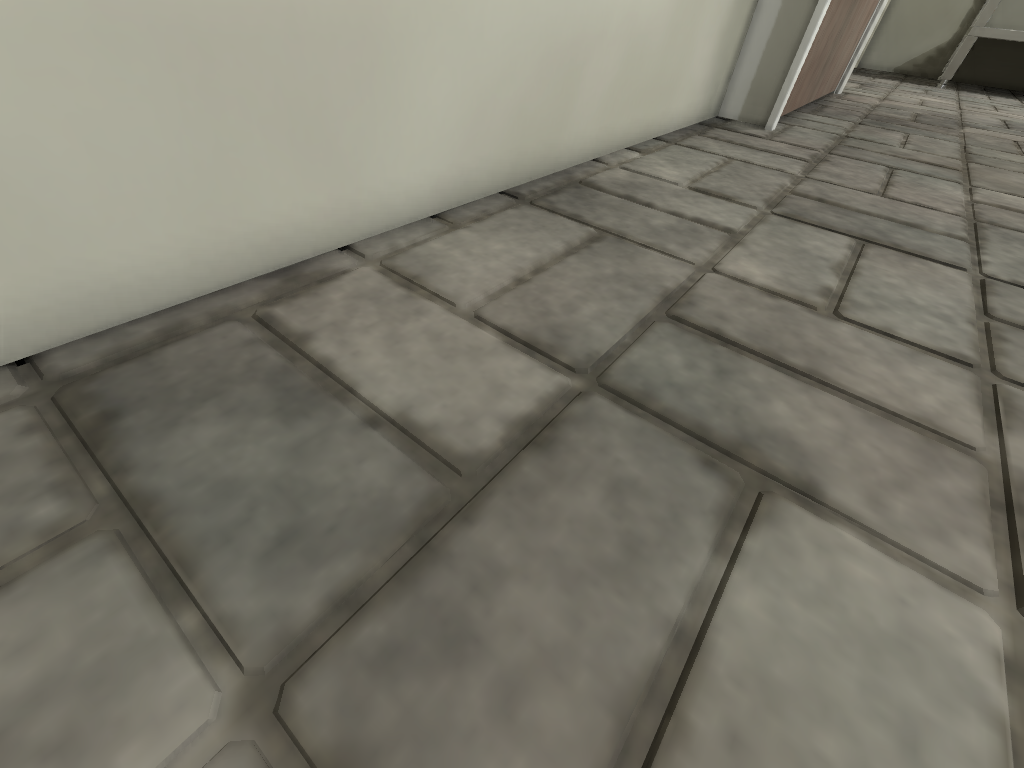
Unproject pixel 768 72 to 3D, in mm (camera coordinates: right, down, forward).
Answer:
(499, -605, 832)

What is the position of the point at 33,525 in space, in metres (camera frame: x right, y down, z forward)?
(-0.188, 0.056, 0.169)

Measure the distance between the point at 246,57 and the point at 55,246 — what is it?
0.478 feet

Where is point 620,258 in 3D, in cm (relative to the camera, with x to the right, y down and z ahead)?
(9.7, -11.2, 38.1)

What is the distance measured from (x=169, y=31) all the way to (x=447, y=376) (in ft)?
0.734

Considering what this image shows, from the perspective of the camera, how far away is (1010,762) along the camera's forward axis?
0.139 metres

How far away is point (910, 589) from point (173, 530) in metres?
0.301

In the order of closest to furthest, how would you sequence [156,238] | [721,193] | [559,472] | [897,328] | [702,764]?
1. [702,764]
2. [559,472]
3. [156,238]
4. [897,328]
5. [721,193]

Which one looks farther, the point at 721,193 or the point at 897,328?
the point at 721,193

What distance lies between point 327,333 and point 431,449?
115mm

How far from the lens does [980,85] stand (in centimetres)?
207.3

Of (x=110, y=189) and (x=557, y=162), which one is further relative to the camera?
(x=557, y=162)

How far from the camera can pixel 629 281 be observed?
351 mm

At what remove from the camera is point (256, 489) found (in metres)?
0.187

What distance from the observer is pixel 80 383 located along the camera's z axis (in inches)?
8.76

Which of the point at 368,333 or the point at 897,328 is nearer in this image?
the point at 368,333

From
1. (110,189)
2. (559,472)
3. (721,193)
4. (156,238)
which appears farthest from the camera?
(721,193)

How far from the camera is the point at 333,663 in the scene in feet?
0.468

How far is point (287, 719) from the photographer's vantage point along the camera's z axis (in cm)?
13.2

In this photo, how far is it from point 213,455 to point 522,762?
0.176 meters

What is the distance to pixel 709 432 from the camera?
0.234m

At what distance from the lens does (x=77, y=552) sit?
0.531 ft

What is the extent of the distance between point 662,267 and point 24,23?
0.393 m
